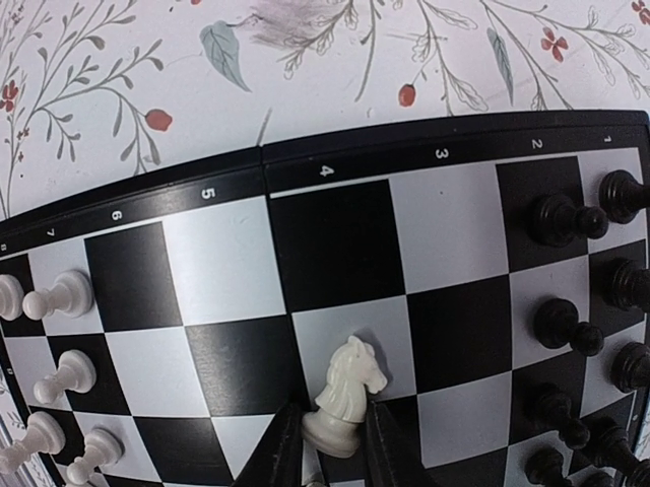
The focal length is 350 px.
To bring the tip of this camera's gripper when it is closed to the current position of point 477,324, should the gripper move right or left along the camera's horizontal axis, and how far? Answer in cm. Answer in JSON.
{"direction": "right", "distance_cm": 4.2}

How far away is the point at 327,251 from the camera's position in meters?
0.091

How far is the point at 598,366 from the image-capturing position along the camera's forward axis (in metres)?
0.091

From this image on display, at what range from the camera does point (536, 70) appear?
0.329 ft

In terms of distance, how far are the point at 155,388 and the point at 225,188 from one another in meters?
0.068

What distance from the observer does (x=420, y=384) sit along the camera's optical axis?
9.3cm

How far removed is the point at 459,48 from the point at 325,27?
46 mm

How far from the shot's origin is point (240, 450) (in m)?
0.097

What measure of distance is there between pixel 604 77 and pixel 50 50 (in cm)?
23.8

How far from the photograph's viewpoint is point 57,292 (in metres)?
0.082

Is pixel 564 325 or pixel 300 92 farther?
pixel 300 92

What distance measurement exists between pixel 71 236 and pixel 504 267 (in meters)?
0.135

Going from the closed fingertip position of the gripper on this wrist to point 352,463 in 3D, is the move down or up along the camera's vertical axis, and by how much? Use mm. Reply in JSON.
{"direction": "down", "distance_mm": 19}

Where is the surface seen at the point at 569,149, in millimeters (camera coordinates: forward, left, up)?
(87, -75, 28)

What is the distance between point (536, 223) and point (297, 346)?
76 mm

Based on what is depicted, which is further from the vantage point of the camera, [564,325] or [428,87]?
[428,87]

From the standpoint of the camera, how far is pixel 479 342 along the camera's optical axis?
92 mm

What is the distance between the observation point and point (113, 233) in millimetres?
92

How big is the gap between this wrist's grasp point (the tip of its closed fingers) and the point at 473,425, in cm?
4.7

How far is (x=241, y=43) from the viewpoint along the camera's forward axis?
10.2 centimetres

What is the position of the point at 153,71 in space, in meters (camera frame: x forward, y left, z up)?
(0.104, 0.062, 0.061)

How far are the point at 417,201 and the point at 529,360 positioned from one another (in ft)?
0.205

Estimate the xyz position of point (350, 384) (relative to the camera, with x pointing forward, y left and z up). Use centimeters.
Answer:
(8.8, -0.7, -3.9)

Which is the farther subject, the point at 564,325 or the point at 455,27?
the point at 455,27

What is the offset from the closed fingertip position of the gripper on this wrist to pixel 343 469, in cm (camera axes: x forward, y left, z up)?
(0.3, -0.4, -2.2)
